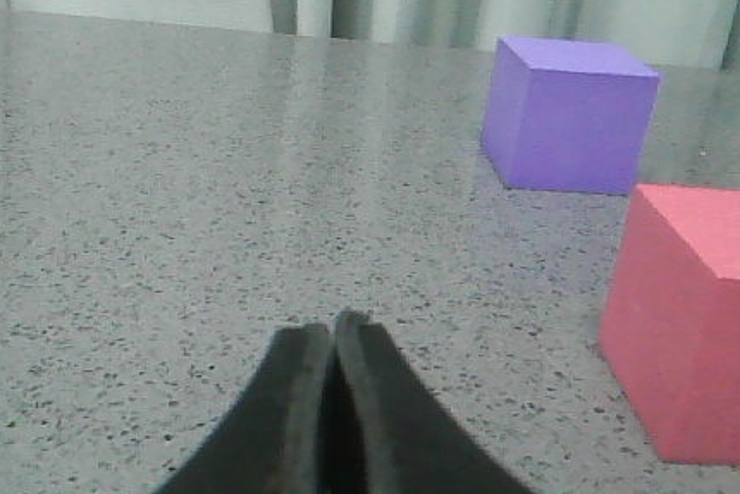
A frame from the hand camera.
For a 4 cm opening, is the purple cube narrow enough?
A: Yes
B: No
B: No
